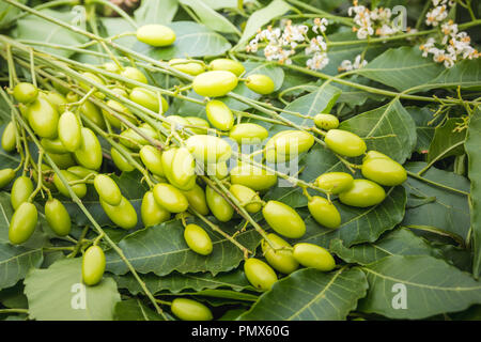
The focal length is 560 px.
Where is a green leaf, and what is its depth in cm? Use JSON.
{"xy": [310, 296], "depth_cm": 17.8}
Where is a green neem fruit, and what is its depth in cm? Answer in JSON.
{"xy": [362, 193], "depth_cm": 19.7}
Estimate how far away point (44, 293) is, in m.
0.184
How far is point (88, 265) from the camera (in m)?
0.184
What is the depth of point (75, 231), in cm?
21.6
